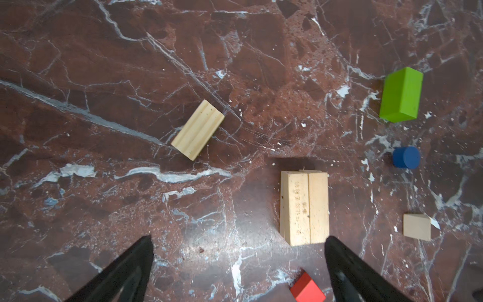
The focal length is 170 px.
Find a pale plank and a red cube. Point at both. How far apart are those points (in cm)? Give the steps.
Pale plank: at (198, 130), depth: about 18.9 cm
Red cube: at (307, 288), depth: about 20.6 cm
Difference across the image: about 22.1 cm
Depth difference = 20.6 - 18.9 = 1.7 cm
Straight-line distance = sqrt(difference across the image^2 + depth difference^2) = sqrt(22.1^2 + 1.7^2) = 22.2 cm
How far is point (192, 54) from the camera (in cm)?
20.4
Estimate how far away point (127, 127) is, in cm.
18.9
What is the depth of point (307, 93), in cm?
23.1
